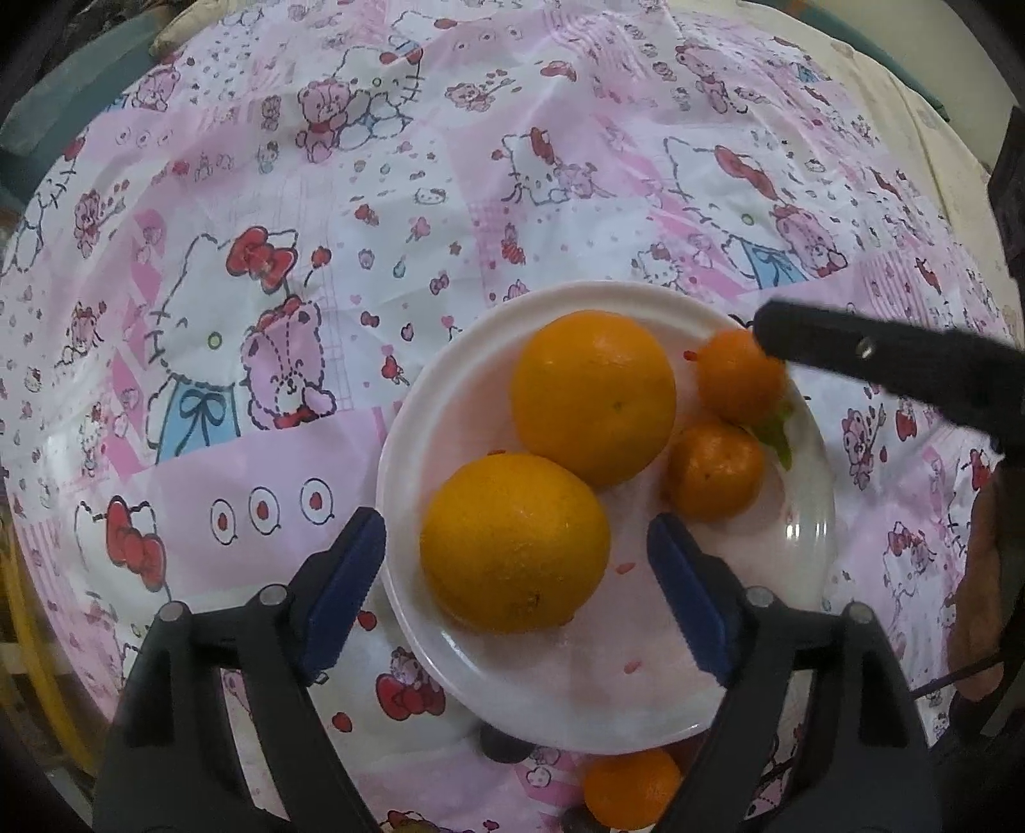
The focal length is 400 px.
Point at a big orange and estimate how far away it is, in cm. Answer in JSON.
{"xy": [592, 391], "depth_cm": 12.3}
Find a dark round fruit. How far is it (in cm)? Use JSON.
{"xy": [500, 747], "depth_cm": 11.6}
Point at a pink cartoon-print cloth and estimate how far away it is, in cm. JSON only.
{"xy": [232, 276], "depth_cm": 15.8}
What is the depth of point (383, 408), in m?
0.16
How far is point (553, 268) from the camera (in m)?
0.19
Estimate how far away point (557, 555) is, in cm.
10.5
